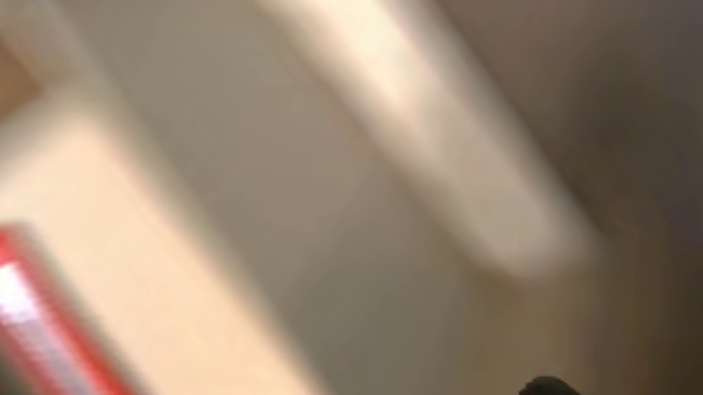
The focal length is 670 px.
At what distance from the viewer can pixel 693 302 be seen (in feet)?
1.085

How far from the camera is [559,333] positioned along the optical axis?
31.6cm

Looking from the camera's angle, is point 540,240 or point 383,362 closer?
point 383,362

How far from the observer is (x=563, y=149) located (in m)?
0.316

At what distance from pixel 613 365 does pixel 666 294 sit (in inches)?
1.59

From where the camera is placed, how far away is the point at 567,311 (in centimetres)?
31.7

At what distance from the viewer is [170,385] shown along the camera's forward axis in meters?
0.274

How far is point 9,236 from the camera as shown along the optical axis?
25.8cm

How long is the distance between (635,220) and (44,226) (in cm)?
26.0

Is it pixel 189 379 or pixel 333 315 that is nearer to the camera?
pixel 333 315

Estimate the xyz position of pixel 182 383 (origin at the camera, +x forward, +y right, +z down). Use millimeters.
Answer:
(275, -71, 79)

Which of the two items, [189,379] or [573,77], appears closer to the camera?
[189,379]

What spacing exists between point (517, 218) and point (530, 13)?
0.297 ft

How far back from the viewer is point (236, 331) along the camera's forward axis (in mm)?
280

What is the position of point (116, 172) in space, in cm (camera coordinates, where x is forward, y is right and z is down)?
(27.0, -9.8, -1.0)

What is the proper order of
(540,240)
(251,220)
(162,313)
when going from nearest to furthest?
(251,220) → (162,313) → (540,240)

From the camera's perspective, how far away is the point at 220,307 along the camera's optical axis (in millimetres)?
279

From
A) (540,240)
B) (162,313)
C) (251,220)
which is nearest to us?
(251,220)

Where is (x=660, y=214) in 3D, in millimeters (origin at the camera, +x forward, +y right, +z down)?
(327, 137, 8)

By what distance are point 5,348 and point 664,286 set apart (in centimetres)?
29.1

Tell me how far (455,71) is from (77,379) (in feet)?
0.682

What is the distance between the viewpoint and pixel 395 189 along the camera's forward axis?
293mm

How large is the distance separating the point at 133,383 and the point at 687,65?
28.4 cm
